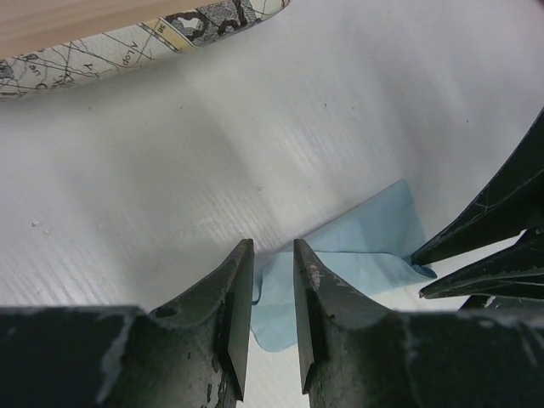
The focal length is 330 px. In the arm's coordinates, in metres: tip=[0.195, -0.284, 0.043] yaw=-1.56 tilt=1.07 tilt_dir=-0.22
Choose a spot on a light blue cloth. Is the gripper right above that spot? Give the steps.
Light blue cloth: at (363, 246)
Spot straight below the gripper: (249, 247)
Gap right in the image ≈ 0.075 m
Gap up in the image ≈ 0.000 m
Image right, in the arm's axes = (cos(yaw), sin(yaw)) = (cos(-1.56), sin(-1.56)) = (0.011, -1.000)
Image up, in the arm's axes = (-sin(yaw), cos(yaw)) = (1.000, 0.011)
Move = gap right × image right + gap up × image up = 0.075 × (0.011, -1.000) + 0.000 × (1.000, 0.011) = (0.001, -0.075) m
New position = tip + move = (0.195, -0.284) + (0.001, -0.075) = (0.196, -0.359) m
Distance to move = √(0.001² + (-0.075)²) = 0.075 m
Lined up (within 0.02 m)? 0.075 ≥ 0.02, so no
